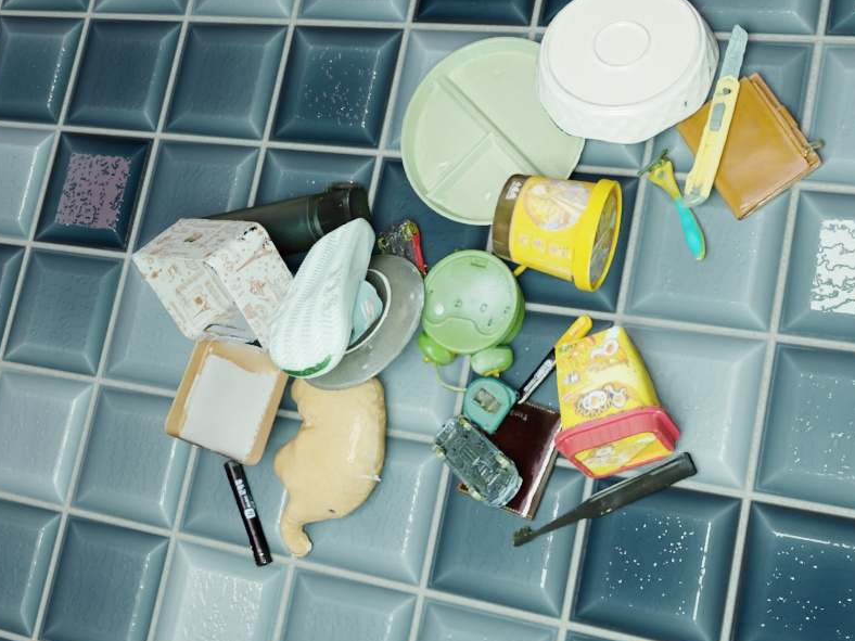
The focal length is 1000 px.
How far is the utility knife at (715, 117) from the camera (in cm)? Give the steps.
Edge pixels: (744, 30), (690, 208)
Real size parallel to the image plane ≈ 19.9 cm
Size in the image = sqrt((744 - 690)^2 + (208 - 30)^2) = 186 px
Distance from the camera = focal length * real size / size in the image = 1000 * 19.9 / 186 = 107.0 cm
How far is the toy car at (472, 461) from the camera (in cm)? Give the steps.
Edge pixels: (441, 428), (512, 499)
Real size parallel to the image plane ≈ 10.8 cm
Size in the image = sqrt((512 - 441)^2 + (499 - 428)^2) = 100 px
Distance from the camera = focal length * real size / size in the image = 1000 * 10.8 / 100 = 108.0 cm
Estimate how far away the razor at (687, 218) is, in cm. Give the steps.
Edge pixels: (651, 161), (698, 260)
Real size parallel to the image plane ≈ 11.9 cm
Size in the image = sqrt((698 - 651)^2 + (260 - 161)^2) = 110 px
Distance from the camera = focal length * real size / size in the image = 1000 * 11.9 / 110 = 108.2 cm
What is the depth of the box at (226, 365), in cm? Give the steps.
Edge pixels: (204, 219), (251, 466)
Real size parallel to the image plane ≈ 28.7 cm
Size in the image = sqrt((251 - 204)^2 + (466 - 219)^2) = 251 px
Distance from the camera = focal length * real size / size in the image = 1000 * 28.7 / 251 = 114.3 cm
